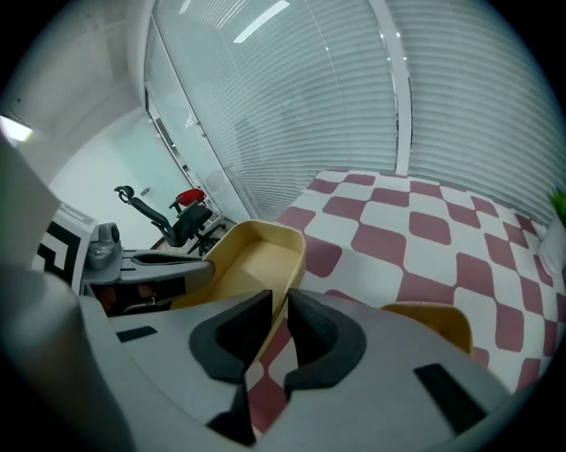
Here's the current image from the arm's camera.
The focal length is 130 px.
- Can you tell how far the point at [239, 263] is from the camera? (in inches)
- Estimated at 6.6 in.
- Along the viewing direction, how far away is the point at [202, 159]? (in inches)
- 42.4 in, roughly.
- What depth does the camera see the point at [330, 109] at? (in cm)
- About 31.6 cm from the camera.
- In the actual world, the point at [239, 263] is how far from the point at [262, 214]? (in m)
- That's roughly 0.937 m.
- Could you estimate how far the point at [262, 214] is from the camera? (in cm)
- It's roughly 109.0 cm from the lens.
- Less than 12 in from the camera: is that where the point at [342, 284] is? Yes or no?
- Yes
